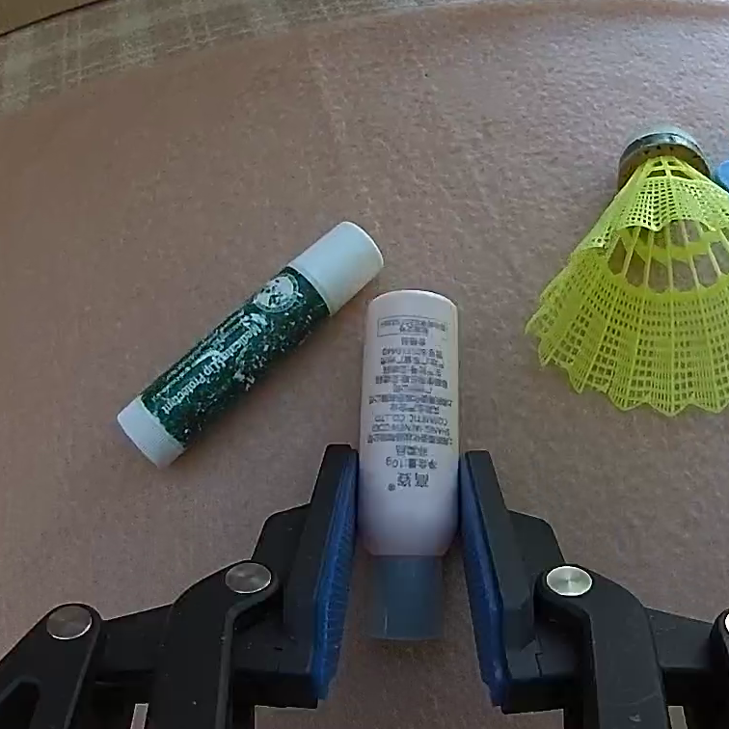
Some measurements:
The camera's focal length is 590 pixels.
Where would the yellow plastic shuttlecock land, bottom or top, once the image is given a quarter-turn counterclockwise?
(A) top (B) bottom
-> (A) top
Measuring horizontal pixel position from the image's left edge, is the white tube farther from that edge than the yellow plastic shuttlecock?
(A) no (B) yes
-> (A) no
